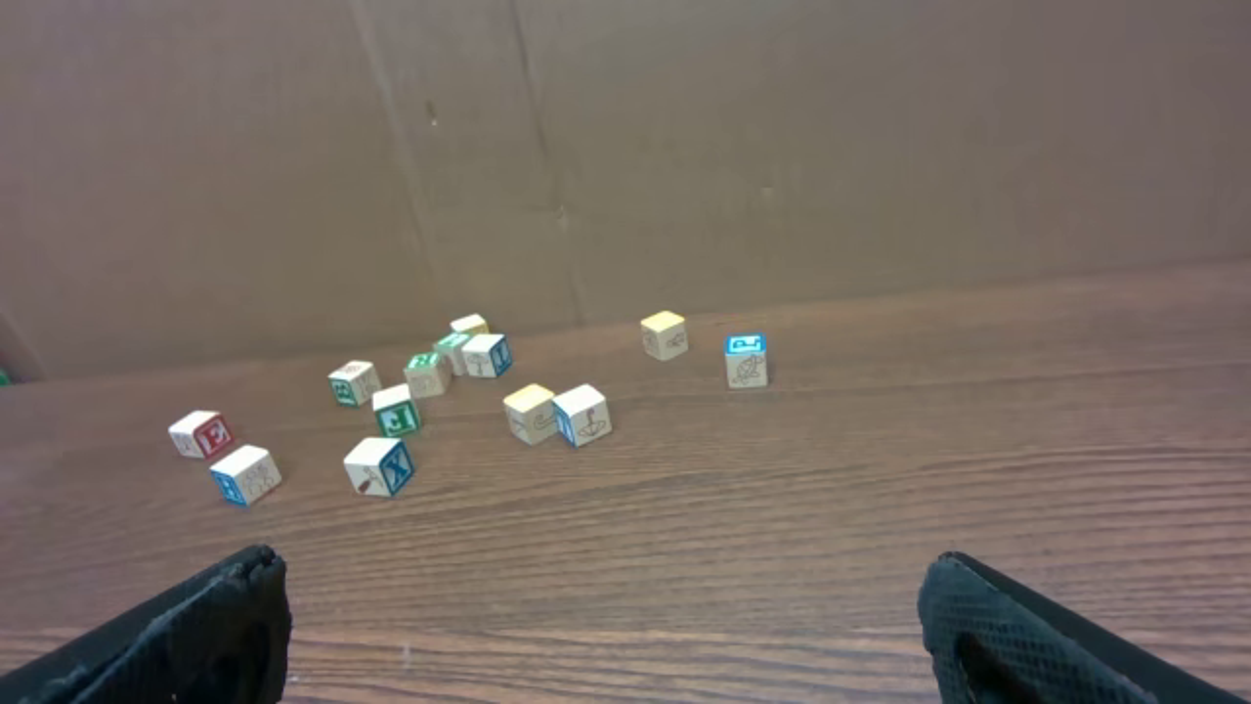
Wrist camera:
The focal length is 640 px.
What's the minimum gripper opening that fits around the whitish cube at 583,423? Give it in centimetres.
Around 3.8 cm, I'd say.
